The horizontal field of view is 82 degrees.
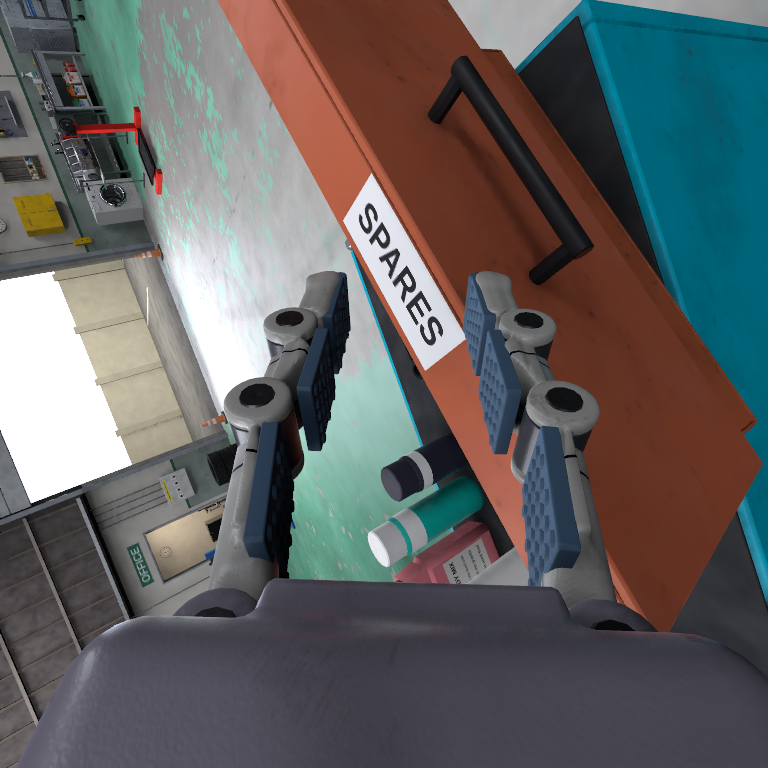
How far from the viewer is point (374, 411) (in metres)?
3.240

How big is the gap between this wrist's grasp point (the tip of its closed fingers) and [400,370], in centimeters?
73.7

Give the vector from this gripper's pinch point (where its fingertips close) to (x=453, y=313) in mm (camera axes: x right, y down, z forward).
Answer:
(26, -17, 73)

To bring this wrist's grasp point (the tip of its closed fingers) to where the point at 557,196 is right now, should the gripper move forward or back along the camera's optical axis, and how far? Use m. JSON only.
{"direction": "forward", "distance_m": 0.089}

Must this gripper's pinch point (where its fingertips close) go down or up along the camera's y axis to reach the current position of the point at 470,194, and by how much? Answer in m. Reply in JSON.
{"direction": "up", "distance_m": 0.093}

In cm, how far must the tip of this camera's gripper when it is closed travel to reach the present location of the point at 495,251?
13.0

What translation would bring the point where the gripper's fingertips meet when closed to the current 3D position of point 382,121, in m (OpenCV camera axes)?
(-0.008, -0.127, 0.102)

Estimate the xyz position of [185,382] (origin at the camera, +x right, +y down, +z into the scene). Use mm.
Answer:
(-5708, -43, 12667)

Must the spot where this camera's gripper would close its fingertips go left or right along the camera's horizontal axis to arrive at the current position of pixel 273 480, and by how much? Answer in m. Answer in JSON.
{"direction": "left", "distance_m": 0.028}

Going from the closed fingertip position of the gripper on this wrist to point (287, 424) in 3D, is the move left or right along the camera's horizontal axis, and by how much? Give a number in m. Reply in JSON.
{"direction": "left", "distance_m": 0.029}

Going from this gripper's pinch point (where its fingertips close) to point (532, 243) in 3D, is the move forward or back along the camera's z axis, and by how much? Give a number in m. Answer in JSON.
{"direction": "forward", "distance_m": 0.129}

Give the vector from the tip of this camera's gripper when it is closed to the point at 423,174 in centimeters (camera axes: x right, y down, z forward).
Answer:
(1.4, -9.7, 10.0)

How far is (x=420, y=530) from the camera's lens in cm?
71.3

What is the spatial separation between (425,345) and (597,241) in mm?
181

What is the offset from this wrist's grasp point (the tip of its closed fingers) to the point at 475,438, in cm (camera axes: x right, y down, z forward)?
(3.9, 4.4, 8.3)

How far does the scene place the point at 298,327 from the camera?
0.119 meters

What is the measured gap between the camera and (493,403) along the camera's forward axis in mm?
110

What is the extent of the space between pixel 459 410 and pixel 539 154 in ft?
0.763

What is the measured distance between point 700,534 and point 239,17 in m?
0.402

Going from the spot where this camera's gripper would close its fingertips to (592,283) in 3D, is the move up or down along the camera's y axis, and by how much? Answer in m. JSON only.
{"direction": "up", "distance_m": 0.048}
